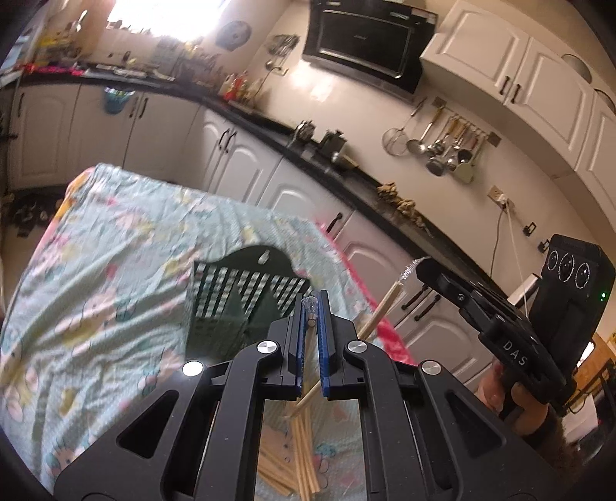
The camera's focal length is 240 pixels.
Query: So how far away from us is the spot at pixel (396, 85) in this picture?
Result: 103.4 cm
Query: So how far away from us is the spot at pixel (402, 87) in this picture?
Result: 101.9 cm
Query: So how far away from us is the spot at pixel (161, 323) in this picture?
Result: 27.8 cm
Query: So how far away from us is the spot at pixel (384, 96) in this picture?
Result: 116.7 cm
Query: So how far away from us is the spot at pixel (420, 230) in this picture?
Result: 99.2 cm
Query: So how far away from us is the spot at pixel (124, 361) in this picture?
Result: 20.2 cm
